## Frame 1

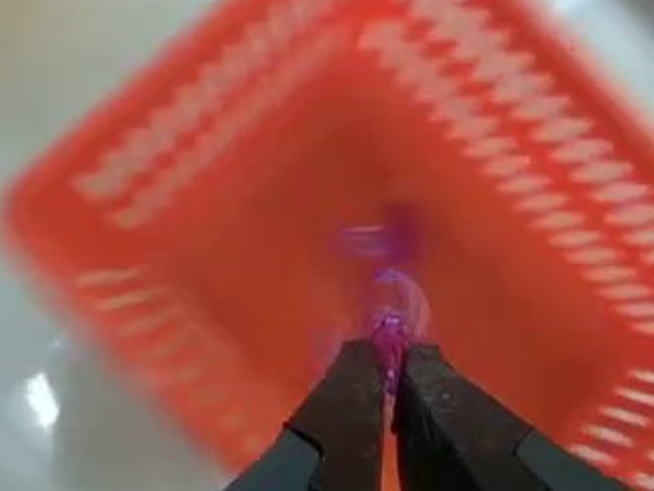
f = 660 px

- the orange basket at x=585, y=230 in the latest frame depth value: 7.0 inches.
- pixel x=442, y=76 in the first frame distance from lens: 6.9 inches.
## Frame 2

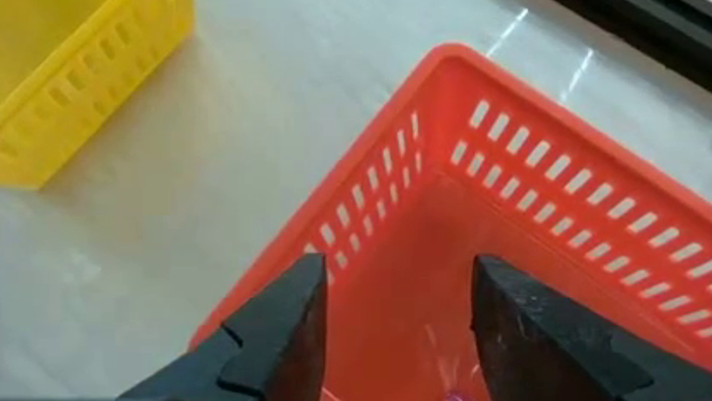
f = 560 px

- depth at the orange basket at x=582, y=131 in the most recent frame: 5.8 inches.
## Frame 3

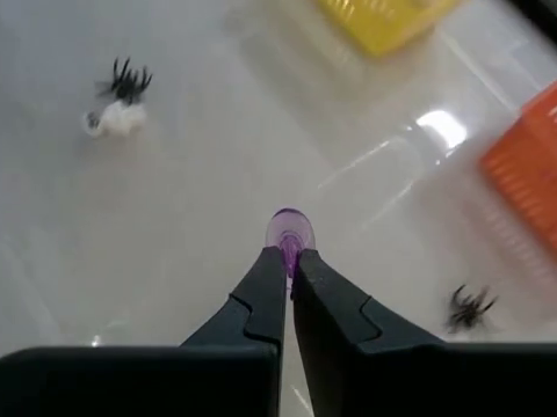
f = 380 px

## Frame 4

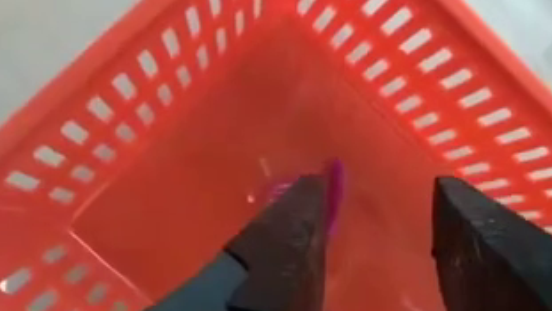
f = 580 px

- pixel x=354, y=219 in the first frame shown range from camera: 7.4 inches.
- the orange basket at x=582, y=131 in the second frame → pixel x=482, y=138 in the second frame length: 1.4 inches.
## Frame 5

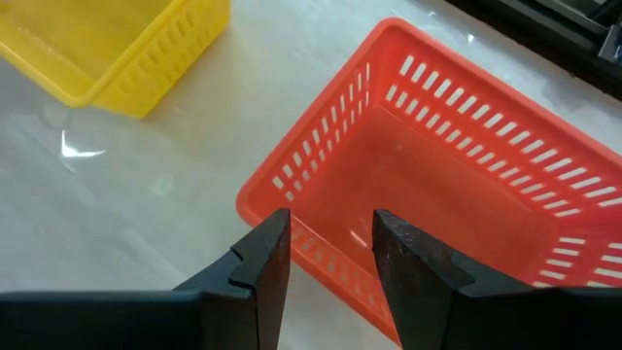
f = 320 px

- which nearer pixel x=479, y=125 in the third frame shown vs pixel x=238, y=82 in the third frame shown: Pixel x=238, y=82 in the third frame shown.
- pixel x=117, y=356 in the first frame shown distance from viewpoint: 4.9 inches.
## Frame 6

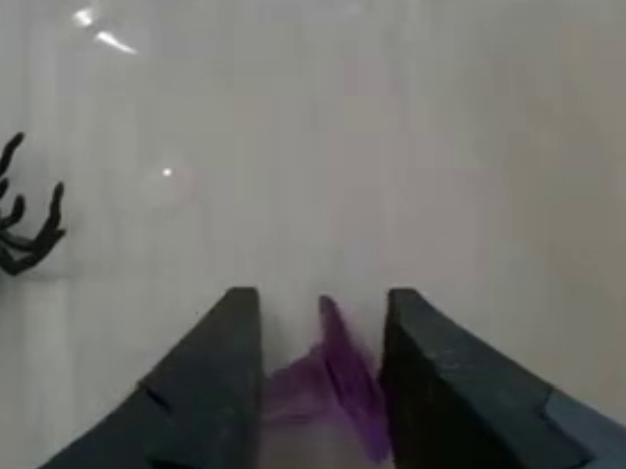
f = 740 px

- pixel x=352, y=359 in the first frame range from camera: 3.9 inches.
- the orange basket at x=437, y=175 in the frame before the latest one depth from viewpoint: 7.2 inches.
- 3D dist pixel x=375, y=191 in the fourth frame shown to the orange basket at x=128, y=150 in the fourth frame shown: 2.8 inches.
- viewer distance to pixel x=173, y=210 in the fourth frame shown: 6.6 inches.
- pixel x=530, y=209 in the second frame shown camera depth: 7.4 inches.
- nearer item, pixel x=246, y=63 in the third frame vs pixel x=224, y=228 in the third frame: Pixel x=224, y=228 in the third frame.
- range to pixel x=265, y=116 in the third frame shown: 9.8 inches.
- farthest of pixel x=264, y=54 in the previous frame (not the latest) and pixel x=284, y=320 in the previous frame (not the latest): Pixel x=264, y=54 in the previous frame (not the latest).
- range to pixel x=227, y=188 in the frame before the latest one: 7.3 inches.
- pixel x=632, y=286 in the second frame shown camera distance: 7.2 inches.
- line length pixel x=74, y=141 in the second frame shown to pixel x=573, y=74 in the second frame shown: 7.4 inches.
